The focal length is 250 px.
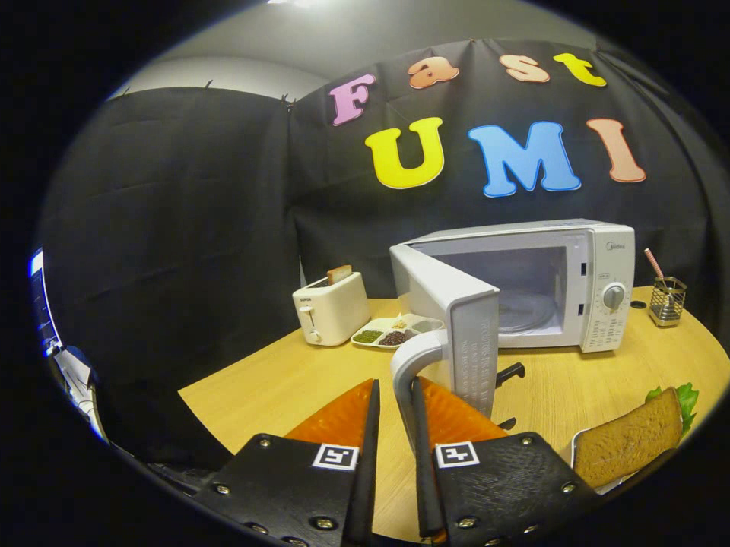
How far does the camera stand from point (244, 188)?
0.981 m

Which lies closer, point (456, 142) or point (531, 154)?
point (531, 154)

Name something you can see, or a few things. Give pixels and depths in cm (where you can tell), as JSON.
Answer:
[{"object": "divided dish", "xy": [390, 330], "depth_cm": 62.5}, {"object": "wire holder", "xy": [668, 301]}, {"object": "microwave door", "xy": [455, 320], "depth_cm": 10.9}, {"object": "toaster", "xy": [329, 308], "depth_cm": 60.0}]

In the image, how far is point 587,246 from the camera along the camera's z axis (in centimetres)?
25.9

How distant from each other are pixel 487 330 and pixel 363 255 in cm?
95.2

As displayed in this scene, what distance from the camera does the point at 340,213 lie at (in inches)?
42.01

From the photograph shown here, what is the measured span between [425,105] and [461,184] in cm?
42.9

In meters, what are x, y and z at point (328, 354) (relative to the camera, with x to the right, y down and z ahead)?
(-0.090, 0.219, 0.561)

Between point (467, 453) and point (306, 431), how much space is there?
0.064 m

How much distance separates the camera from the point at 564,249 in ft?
0.963

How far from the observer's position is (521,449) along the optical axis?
1.98 inches

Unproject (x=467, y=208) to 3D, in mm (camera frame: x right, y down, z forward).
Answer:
(340, -259, 770)

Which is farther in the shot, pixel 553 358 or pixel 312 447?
pixel 553 358

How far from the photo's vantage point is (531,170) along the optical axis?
605 mm

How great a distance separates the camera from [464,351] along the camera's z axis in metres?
0.111

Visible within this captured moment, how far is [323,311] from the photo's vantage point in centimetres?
60.1

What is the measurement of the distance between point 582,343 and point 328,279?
0.618 meters

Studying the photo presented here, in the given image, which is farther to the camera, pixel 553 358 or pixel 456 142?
pixel 456 142
